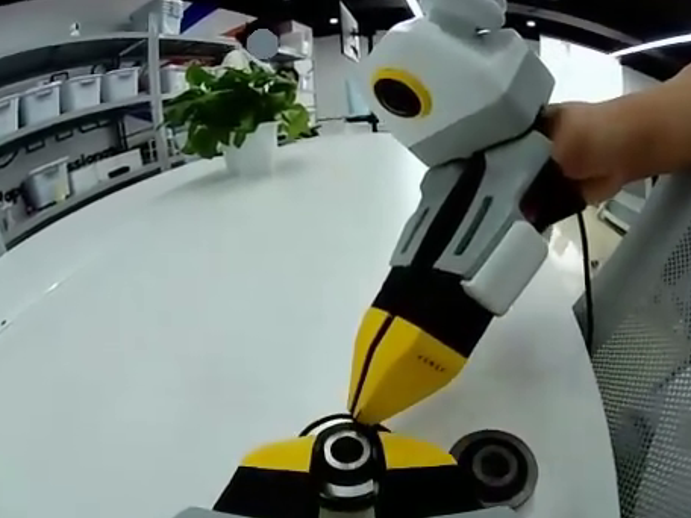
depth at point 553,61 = 382 cm
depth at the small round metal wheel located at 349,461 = 11 cm
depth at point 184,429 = 14 cm
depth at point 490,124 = 11 cm
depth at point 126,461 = 12 cm
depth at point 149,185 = 91 cm
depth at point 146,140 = 233 cm
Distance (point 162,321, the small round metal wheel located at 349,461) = 20 cm
